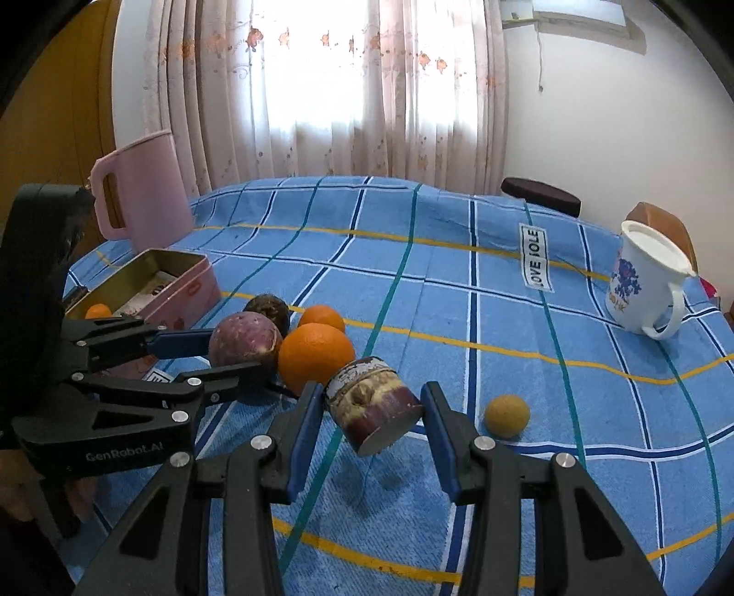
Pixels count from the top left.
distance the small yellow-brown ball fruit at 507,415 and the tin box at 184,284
approx. 26.7 cm
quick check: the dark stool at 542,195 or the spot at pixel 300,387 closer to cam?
the spot at pixel 300,387
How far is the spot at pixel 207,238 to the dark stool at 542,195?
approx. 188.2 cm
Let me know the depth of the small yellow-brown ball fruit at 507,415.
approx. 13.7 cm
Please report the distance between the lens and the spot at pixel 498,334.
approx. 20.9 cm
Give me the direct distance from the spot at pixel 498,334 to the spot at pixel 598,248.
approx. 22.1 cm
